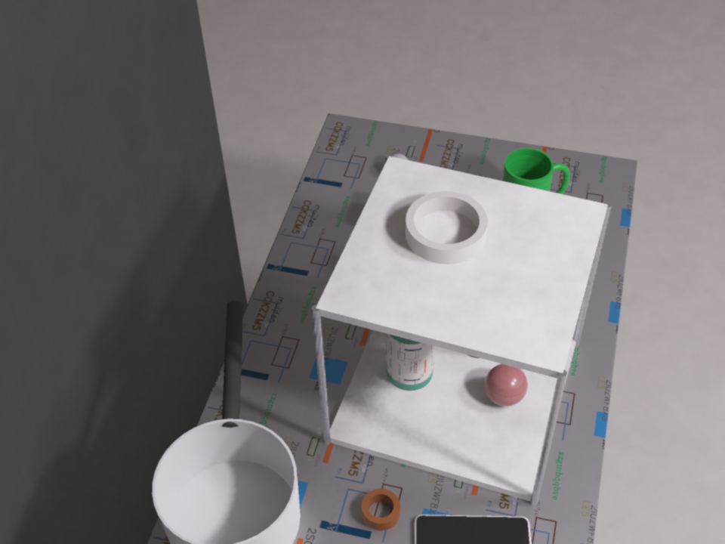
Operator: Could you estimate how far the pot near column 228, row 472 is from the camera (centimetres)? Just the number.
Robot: 130
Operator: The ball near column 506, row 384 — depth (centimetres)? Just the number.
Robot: 131
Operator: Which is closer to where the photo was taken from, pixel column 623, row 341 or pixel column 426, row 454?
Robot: pixel column 426, row 454
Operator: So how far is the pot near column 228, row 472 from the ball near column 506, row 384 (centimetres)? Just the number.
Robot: 38
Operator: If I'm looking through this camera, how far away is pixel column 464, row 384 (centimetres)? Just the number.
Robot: 138
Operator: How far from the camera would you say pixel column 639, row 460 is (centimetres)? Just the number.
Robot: 217
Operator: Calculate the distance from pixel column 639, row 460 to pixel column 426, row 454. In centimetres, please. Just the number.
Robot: 101
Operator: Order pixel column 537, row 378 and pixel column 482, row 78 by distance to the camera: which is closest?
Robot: pixel column 537, row 378
